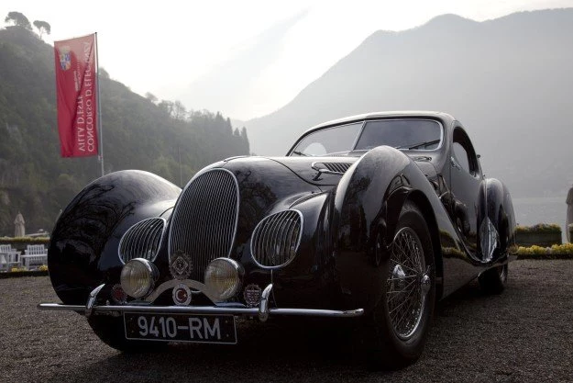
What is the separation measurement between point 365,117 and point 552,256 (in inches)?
247

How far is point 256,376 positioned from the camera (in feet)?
10.4

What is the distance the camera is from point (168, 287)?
126 inches

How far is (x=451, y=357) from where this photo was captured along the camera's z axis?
340 centimetres

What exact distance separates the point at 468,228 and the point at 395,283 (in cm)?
212

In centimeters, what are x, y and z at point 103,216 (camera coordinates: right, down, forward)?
(-128, 17, 397)

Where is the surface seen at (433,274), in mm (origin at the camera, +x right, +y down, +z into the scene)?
(938, 527, 3643)

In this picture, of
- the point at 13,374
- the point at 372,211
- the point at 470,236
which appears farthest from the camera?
the point at 470,236

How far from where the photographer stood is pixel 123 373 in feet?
11.2

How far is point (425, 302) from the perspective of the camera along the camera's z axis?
11.5 feet

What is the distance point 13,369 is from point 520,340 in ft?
10.9

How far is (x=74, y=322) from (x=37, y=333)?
506 millimetres

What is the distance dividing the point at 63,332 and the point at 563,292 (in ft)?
16.0

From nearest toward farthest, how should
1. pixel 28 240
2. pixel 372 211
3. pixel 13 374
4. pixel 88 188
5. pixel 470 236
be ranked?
1. pixel 372 211
2. pixel 13 374
3. pixel 88 188
4. pixel 470 236
5. pixel 28 240

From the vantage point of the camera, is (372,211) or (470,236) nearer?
(372,211)

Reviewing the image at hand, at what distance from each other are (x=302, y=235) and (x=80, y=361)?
1.90 meters

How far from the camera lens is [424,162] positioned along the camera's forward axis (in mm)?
4695

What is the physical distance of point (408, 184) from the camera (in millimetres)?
3385

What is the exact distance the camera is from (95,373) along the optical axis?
11.3 ft

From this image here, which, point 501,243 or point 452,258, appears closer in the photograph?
point 452,258

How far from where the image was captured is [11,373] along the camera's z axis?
357 centimetres

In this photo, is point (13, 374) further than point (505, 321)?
No

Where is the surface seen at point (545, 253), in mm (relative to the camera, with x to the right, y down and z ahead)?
(4541, 1095, 10008)
